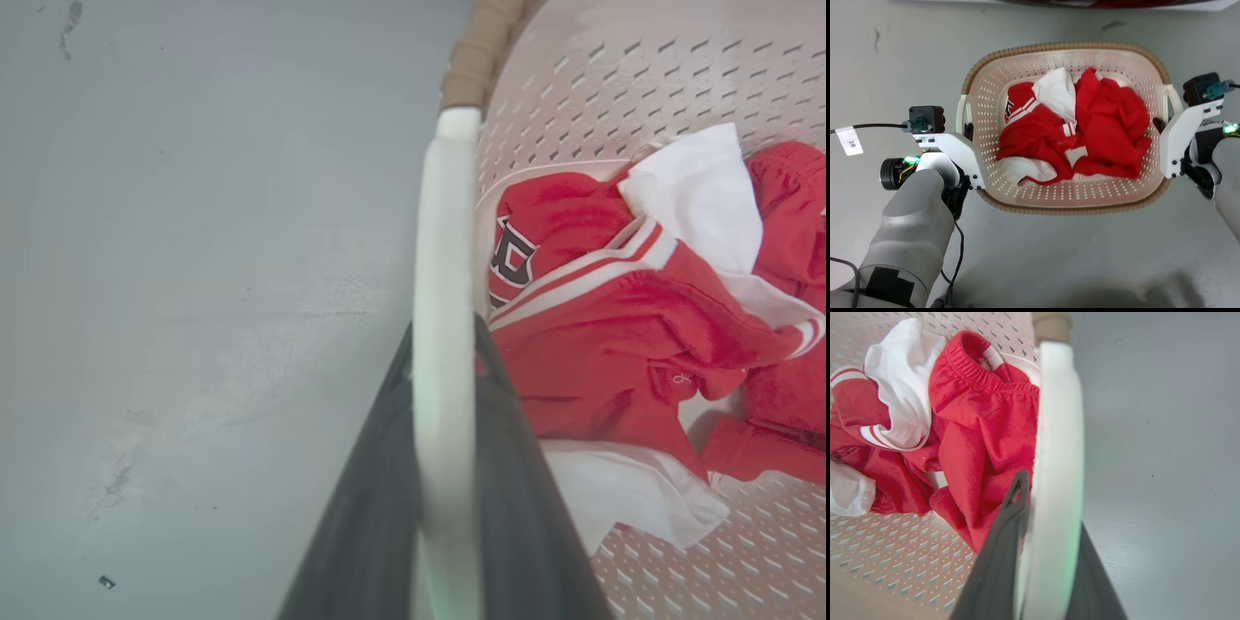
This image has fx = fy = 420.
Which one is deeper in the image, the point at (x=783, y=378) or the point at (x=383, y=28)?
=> The point at (x=383, y=28)
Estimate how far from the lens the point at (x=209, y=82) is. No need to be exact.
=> 26 cm
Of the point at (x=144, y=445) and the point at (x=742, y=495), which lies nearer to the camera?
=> The point at (x=742, y=495)
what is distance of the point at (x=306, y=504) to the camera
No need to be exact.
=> 27 cm
